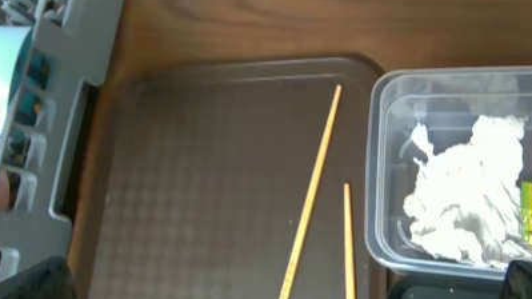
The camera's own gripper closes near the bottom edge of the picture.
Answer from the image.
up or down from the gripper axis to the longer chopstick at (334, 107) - down
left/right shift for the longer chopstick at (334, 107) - 4.7 cm to the right
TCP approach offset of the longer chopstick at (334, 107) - 31.2 cm
